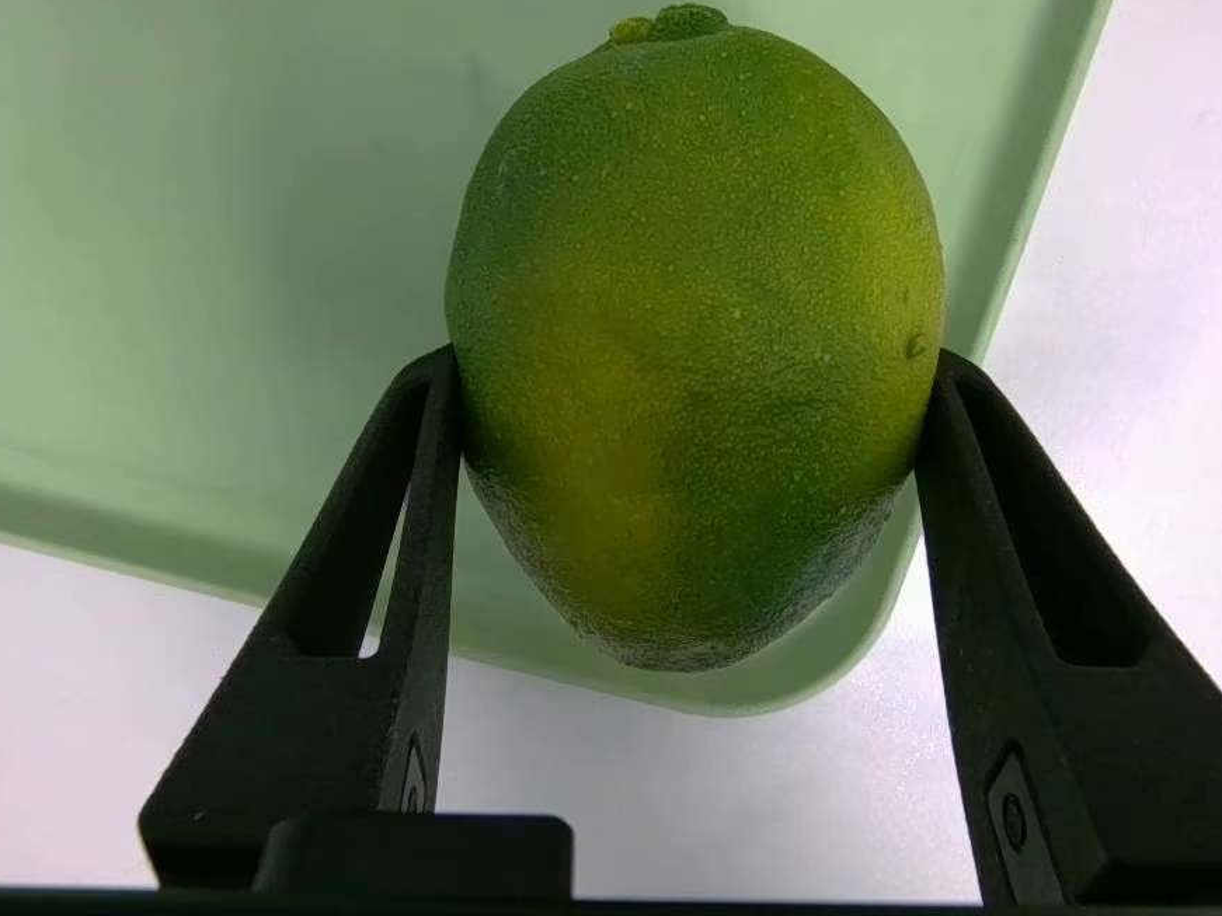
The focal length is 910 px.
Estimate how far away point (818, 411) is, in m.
0.101
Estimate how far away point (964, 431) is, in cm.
10.5
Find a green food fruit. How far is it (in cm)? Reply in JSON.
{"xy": [695, 296], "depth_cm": 9.8}
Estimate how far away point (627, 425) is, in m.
0.103
